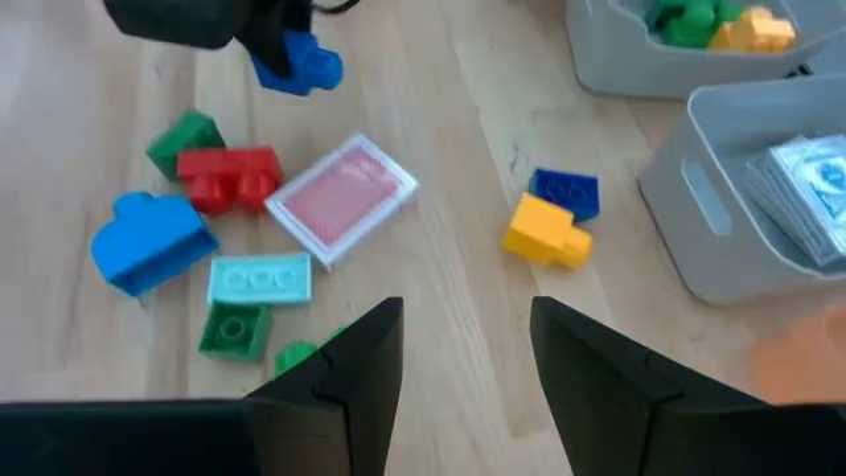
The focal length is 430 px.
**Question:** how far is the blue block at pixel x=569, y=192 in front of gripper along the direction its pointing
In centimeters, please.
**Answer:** Roughly 21.0 cm.

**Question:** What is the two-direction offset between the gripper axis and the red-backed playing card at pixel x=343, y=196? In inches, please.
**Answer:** 2.7 in left, then 0.9 in down.

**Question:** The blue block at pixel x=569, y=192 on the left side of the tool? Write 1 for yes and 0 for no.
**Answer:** 0

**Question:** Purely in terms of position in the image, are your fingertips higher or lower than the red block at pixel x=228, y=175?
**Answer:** Lower.

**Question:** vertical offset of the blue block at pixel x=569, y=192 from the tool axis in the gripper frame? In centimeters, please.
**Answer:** 2.1 cm down.

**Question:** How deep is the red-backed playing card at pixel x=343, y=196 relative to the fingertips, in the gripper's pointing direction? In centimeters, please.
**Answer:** Roughly 20.0 cm.

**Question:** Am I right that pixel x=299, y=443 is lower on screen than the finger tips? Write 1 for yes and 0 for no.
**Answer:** 1.

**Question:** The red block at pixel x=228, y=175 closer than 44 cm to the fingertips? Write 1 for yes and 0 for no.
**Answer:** 1

